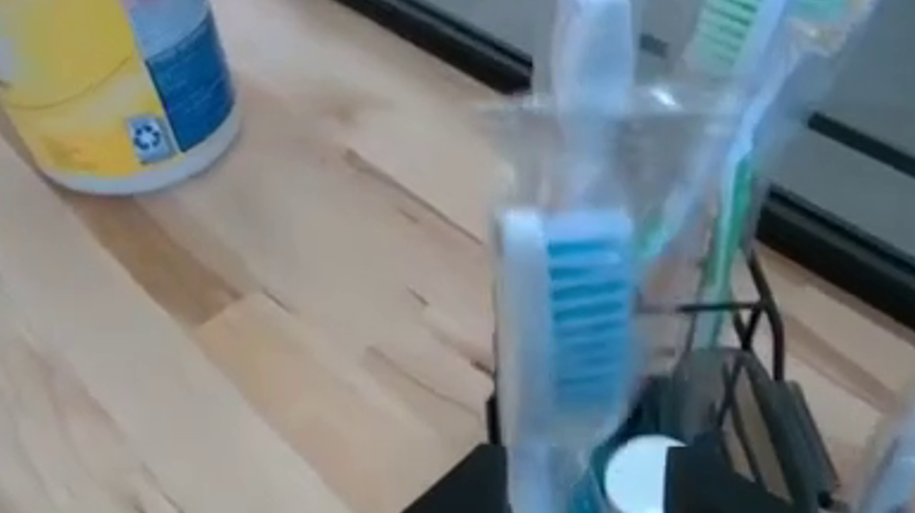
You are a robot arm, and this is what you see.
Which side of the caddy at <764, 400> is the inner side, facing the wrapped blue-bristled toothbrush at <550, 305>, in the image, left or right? left
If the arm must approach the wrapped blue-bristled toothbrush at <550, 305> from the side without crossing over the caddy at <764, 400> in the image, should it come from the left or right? left
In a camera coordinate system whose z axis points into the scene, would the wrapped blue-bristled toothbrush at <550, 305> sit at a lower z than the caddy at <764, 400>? yes
